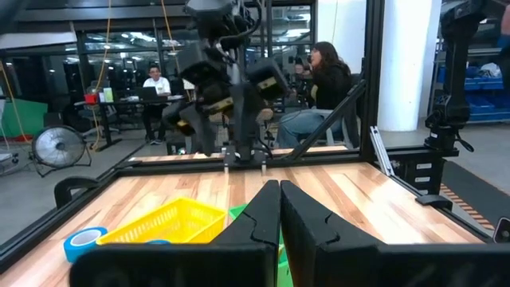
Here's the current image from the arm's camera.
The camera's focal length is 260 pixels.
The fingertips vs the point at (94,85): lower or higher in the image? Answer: The fingertips are lower in the image.
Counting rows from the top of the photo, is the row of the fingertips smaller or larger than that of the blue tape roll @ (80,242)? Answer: The row number is smaller for the fingertips.
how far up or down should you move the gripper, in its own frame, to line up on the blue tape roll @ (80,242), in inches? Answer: Shift 8.7 inches down.
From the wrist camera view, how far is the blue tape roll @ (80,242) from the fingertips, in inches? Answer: It measures 16.7 inches.
